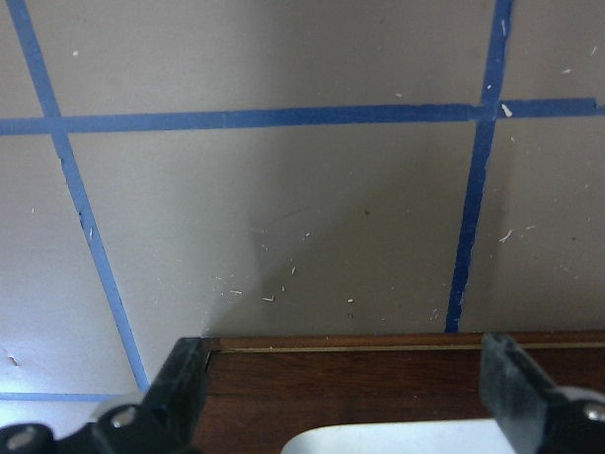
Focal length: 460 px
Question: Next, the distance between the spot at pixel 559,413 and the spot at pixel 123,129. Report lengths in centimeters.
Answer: ~24.7 centimeters

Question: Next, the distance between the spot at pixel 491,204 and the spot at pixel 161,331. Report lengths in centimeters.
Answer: ~24.5 centimeters

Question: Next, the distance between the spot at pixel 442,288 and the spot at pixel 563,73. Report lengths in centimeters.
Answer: ~14.5 centimeters

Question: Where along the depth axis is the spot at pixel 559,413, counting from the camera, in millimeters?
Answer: Roughly 96 millimeters.

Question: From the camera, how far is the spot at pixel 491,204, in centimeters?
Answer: It's about 27.0 centimeters away.

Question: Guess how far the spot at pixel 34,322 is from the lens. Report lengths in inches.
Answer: Depth: 13.7 inches.

